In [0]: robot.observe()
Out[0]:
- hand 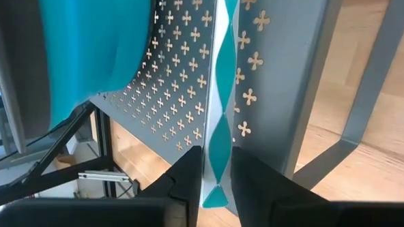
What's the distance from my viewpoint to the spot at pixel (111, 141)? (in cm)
68.1
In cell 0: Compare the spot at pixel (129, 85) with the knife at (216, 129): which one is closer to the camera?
knife at (216, 129)
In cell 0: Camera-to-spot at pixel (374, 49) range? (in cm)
18.7
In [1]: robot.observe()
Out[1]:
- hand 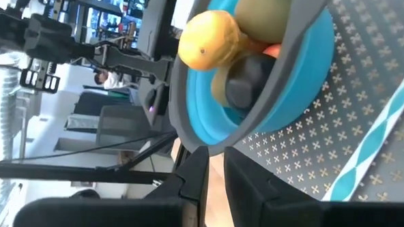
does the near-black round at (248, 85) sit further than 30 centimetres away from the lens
No
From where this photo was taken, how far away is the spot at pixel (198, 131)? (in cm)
24.1
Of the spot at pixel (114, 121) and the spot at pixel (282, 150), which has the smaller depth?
spot at pixel (282, 150)
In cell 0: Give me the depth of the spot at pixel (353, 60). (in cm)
19.8
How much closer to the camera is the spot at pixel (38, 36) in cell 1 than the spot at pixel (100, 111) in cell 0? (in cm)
29.5
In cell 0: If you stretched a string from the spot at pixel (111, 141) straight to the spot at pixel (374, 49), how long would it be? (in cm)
66.9
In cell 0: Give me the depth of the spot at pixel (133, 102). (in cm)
18.7
